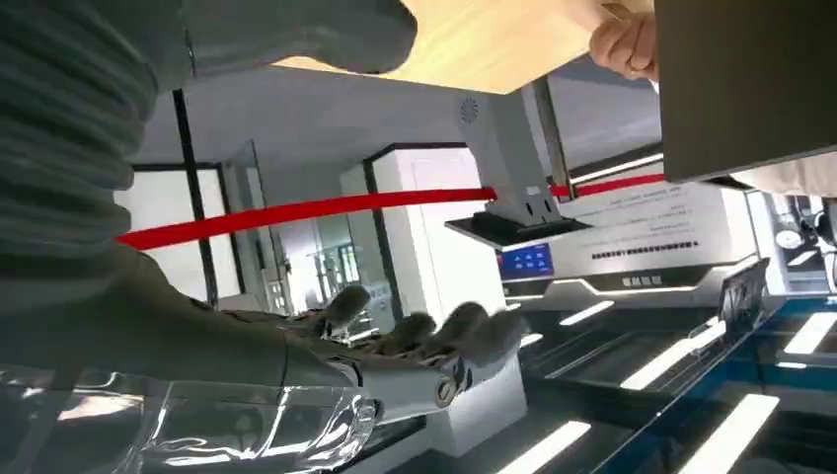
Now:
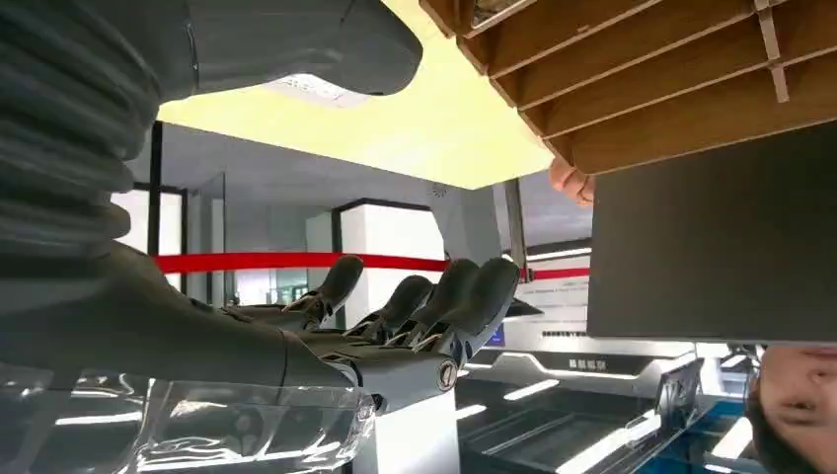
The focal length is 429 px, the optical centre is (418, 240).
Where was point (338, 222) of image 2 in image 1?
[371, 172]
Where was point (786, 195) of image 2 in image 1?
out of view
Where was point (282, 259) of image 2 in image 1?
[319, 207]
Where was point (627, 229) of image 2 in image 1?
[698, 55]
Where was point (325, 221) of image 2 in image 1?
[358, 173]
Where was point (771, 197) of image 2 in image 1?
out of view
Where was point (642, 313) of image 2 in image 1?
[727, 143]
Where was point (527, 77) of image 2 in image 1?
out of view
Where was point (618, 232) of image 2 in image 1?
[687, 62]
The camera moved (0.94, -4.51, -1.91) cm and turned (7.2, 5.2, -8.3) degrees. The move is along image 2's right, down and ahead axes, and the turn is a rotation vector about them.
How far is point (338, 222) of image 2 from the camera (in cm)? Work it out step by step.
In image 1: (371, 172)
Lens distortion: small
With the camera's turn undone = (371, 172) rotated by (-7.2, -5.2, 8.3) degrees = (339, 217)
Disparity in y = 217 - 222 = -5 px, too small to triangulate
Estimated depth ≈ 386.8 cm
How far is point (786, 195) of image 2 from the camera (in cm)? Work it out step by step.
In image 1: out of view, so can't triangulate
Estimated depth ≈ 23.1 cm
